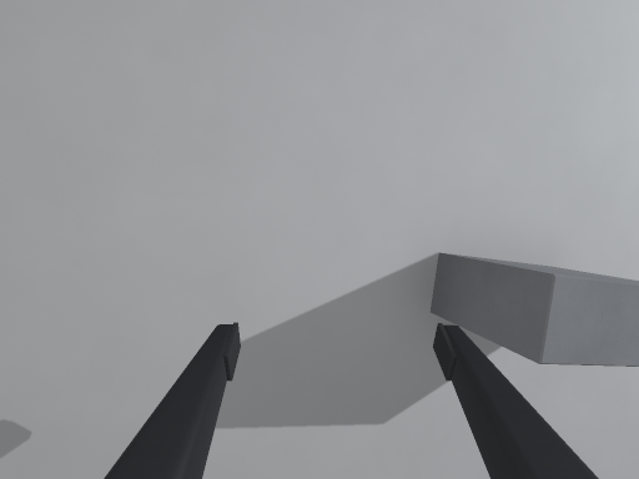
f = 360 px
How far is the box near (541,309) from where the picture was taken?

about 17.5 cm

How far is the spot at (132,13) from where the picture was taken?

about 19.8 cm

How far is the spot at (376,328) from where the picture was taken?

about 25.2 cm

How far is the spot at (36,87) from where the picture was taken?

about 18.9 cm

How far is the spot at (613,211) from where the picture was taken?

about 30.3 cm

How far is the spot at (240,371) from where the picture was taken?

about 22.9 cm

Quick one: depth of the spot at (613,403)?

about 31.9 cm

